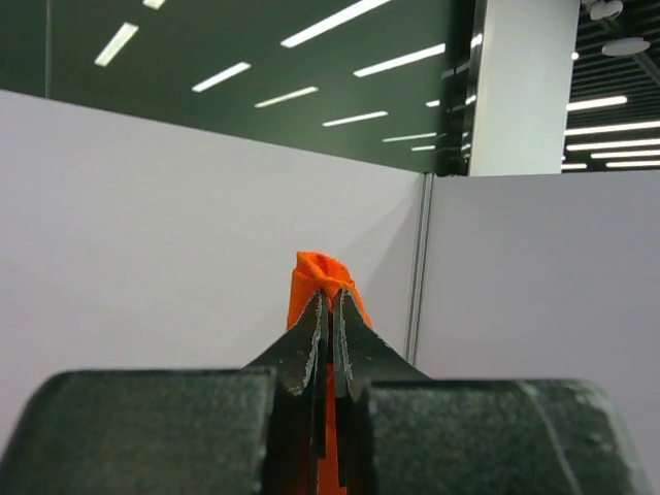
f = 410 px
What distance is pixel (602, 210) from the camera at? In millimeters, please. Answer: Depth: 838 millimeters.
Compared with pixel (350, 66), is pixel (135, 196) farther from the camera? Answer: No
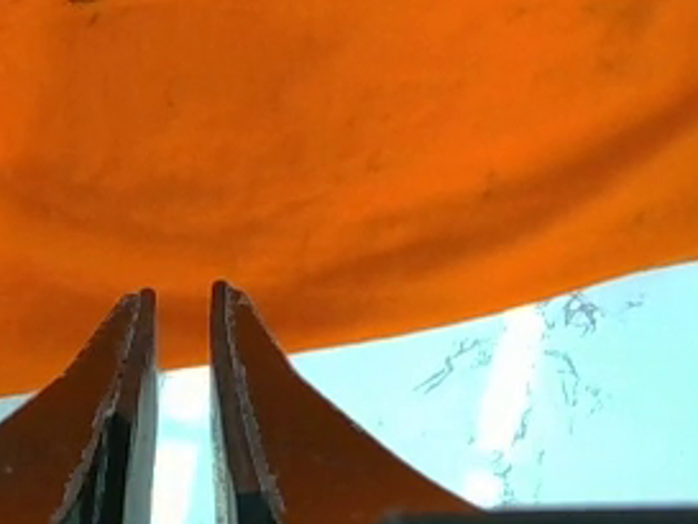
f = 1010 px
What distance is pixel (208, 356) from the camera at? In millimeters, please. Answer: Depth: 307 millimeters.
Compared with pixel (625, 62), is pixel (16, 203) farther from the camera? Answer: No
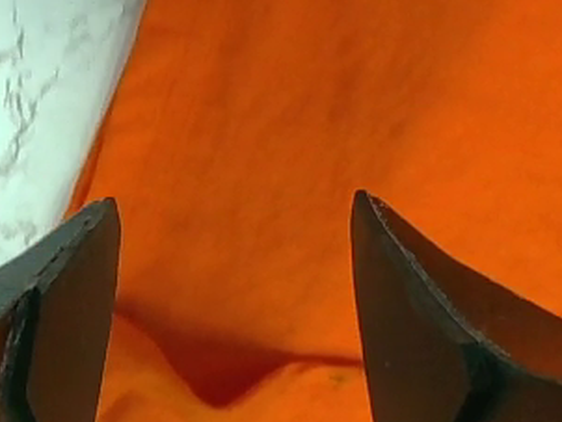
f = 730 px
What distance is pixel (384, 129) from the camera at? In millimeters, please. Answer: Depth: 220 millimeters.
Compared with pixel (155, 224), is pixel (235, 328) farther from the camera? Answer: Yes
